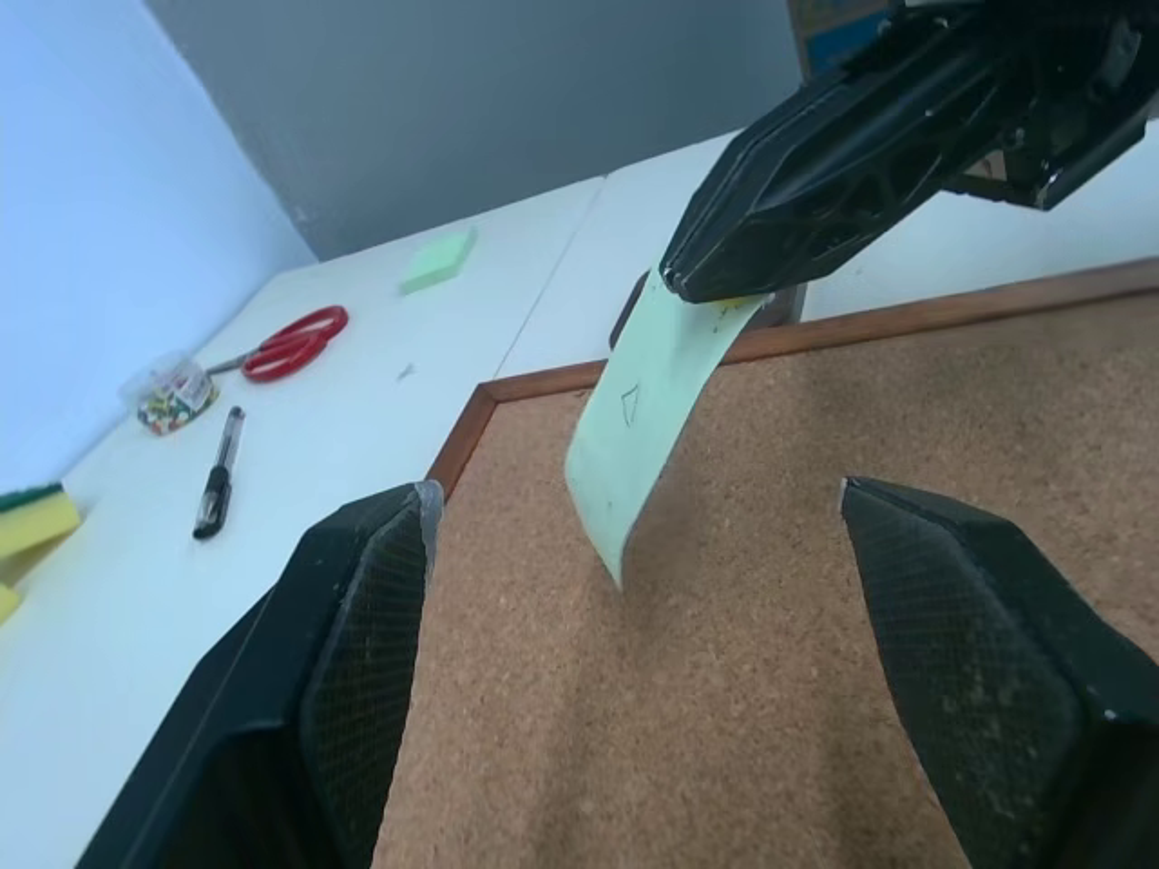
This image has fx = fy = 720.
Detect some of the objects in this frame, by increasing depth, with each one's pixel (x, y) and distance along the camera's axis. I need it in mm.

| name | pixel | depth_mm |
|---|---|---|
| cork board | [730, 706] | 176 |
| black pen | [212, 507] | 389 |
| yellow sponge | [9, 600] | 399 |
| yellow sponge | [28, 518] | 436 |
| red scissors | [294, 346] | 554 |
| green sticky note pad | [440, 259] | 567 |

